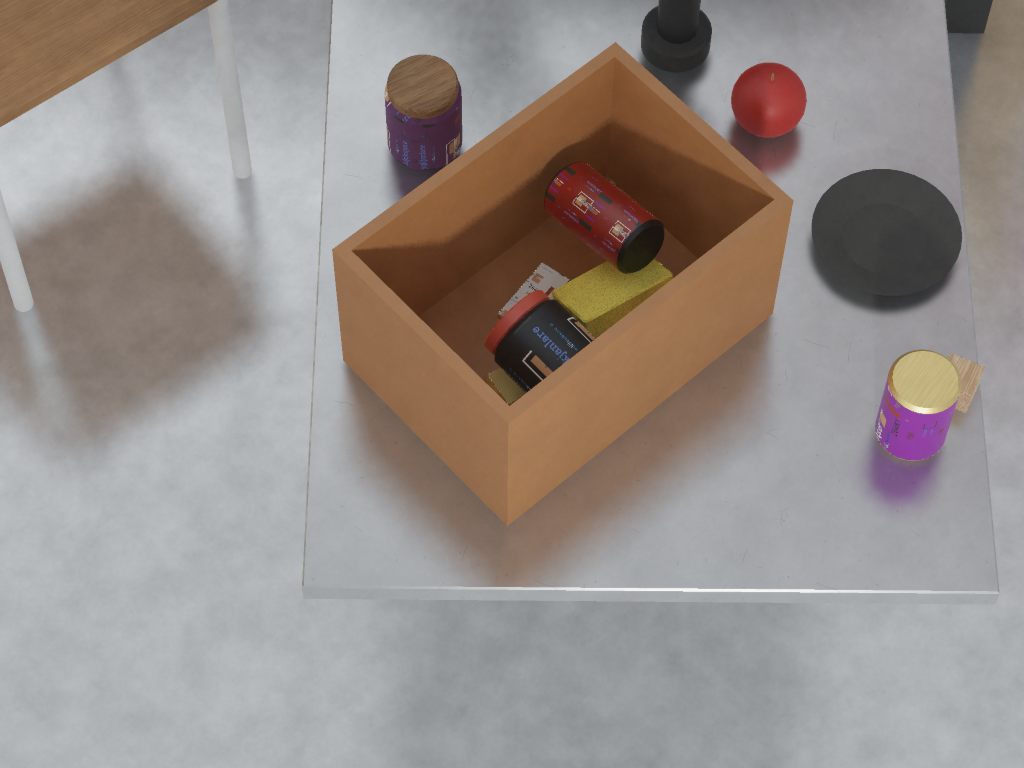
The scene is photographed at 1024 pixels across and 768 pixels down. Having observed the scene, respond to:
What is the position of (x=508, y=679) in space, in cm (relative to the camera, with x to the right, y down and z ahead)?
(-0.5, 39.3, 347.6)

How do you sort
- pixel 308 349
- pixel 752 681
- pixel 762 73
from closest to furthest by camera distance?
pixel 762 73 < pixel 752 681 < pixel 308 349

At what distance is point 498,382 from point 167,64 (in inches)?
56.98

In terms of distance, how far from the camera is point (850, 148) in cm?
289.6

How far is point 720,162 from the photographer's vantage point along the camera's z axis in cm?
264.2

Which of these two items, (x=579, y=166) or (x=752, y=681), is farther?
(x=752, y=681)

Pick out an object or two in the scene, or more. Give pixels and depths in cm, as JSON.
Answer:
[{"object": "plate", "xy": [886, 232], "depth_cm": 283.7}, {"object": "jar", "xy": [423, 112], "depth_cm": 278.1}]

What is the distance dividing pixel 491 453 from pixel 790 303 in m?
0.423

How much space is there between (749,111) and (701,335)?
30.7 centimetres

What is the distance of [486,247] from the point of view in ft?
9.131

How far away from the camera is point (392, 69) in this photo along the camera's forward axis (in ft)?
9.207

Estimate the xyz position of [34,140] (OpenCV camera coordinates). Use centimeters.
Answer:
(-71.1, -36.3, 389.4)

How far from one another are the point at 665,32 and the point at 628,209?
1.042 feet

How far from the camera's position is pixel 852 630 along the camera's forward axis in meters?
3.514

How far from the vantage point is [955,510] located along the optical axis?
8.785ft

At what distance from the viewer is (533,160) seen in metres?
2.717

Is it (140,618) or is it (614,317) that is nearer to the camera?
(614,317)

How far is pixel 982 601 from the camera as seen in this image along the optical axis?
265.1 centimetres
